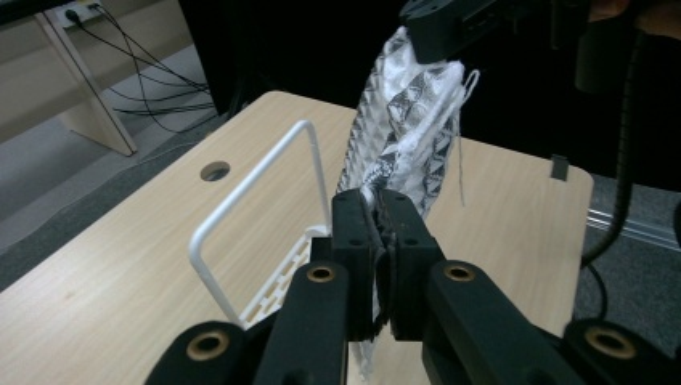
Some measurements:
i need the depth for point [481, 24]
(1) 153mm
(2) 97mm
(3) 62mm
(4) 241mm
(1)

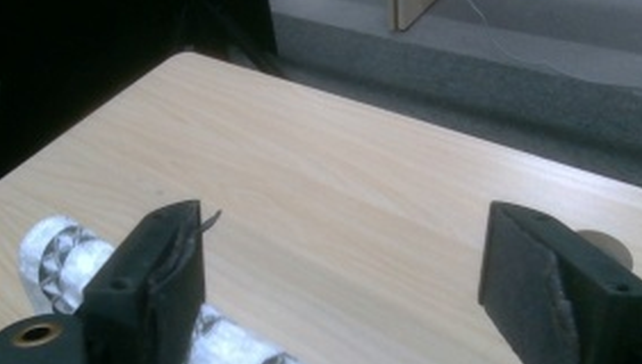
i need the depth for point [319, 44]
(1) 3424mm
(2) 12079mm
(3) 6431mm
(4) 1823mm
(4)

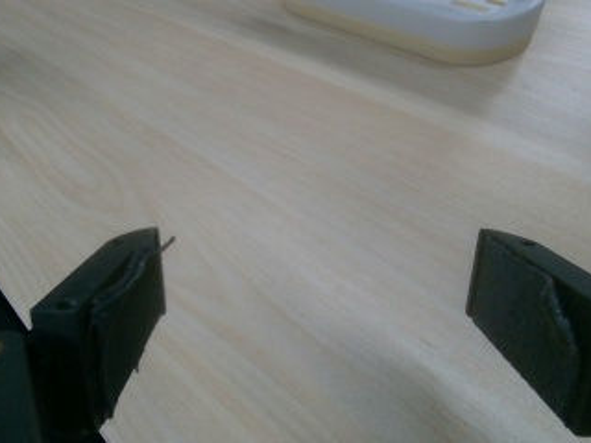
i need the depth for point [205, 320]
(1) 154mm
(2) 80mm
(1)

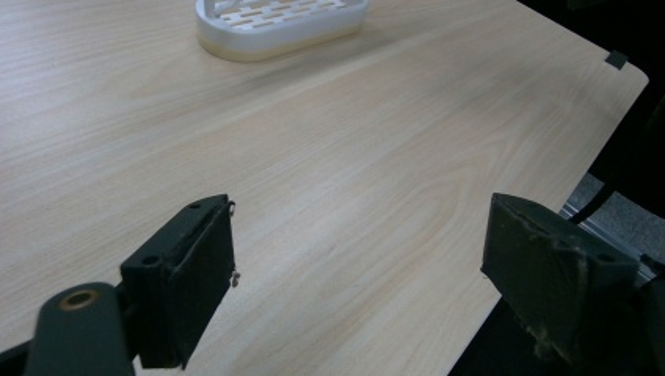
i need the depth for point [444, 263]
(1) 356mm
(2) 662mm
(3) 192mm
(3)

